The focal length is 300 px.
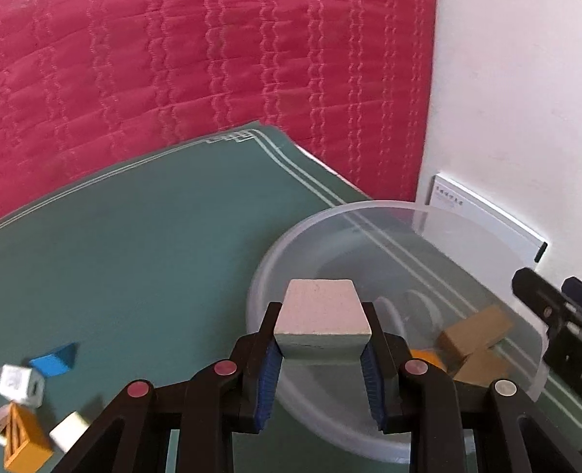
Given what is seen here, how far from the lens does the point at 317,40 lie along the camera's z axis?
0.50 metres

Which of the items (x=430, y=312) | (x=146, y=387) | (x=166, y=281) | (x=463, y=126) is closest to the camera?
(x=146, y=387)

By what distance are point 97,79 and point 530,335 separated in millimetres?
647

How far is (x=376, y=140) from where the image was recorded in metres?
0.70

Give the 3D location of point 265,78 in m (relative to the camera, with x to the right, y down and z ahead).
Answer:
(-0.055, -0.295, 0.506)

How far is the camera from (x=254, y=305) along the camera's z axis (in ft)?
0.62

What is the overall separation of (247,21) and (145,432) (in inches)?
22.22

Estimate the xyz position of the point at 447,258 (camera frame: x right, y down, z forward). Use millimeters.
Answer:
(149, 21, 258)

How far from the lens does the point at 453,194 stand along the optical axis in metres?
0.78

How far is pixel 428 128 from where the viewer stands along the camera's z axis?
788mm

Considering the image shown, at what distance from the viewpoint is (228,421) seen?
0.217 feet

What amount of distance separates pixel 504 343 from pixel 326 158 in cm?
55.2

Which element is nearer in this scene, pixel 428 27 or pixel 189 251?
pixel 189 251

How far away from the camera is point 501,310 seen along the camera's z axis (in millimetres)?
191

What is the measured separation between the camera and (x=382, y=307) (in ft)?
0.70

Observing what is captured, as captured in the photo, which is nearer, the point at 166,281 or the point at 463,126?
the point at 166,281

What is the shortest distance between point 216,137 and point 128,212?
227 millimetres

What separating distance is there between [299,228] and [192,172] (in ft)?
0.76

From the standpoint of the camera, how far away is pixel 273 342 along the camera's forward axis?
0.09m

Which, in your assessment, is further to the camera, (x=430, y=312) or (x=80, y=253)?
(x=80, y=253)

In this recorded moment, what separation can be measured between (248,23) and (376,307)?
1.640 feet

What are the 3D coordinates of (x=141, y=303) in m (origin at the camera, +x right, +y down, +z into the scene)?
(-0.133, 0.058, 0.235)

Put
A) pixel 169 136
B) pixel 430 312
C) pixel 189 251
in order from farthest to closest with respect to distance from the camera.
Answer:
pixel 169 136
pixel 189 251
pixel 430 312
